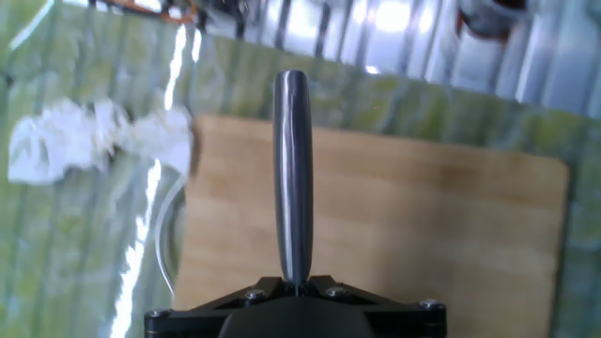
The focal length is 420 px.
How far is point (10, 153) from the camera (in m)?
0.441
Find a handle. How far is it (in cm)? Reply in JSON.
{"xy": [293, 151], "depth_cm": 15.2}
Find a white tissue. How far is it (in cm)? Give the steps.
Location: (68, 139)
Opposite edges: (96, 101), (100, 170)
Size in pixels = sqrt((100 - 96)^2 + (170 - 101)^2) = 69 px
Real size: about 6.8 cm
Depth = focal length * real size / size in pixels = 420 * 6.8 / 69 = 41.4 cm
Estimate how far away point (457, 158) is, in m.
0.366
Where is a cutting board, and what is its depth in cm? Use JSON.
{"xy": [439, 214], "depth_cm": 37.0}
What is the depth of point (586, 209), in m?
0.366
